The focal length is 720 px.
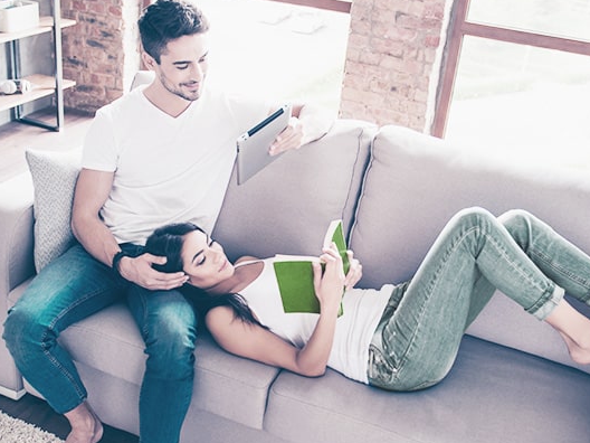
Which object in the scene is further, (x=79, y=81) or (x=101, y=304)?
(x=79, y=81)

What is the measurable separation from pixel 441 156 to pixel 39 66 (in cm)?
347

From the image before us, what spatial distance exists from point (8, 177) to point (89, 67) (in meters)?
1.33

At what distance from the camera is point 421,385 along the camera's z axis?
1.77m

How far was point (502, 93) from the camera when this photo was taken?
401cm

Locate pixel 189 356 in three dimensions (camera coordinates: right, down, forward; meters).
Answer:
(-0.26, 0.34, 1.78)

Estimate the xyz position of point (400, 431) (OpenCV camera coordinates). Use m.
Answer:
(0.24, 0.48, 1.66)

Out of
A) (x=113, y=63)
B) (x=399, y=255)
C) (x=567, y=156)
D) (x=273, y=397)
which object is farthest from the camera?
(x=113, y=63)

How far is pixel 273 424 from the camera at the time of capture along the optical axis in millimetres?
1775

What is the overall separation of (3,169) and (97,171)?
2076mm

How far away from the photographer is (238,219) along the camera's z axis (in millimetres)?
2221

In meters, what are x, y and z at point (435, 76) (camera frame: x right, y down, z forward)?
(0.75, -0.78, 3.96)

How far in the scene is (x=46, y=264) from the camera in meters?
2.06

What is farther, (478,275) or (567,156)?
(567,156)

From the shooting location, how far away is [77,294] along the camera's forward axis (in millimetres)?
1929

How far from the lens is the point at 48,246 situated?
206cm

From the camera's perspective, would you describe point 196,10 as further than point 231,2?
No

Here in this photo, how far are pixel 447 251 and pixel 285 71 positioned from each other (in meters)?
2.97

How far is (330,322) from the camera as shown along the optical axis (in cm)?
176

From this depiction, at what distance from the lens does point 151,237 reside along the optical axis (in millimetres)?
1958

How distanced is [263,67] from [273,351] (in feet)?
10.2

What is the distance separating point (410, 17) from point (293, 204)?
6.78 ft

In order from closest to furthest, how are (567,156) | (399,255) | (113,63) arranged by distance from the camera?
1. (399,255)
2. (567,156)
3. (113,63)
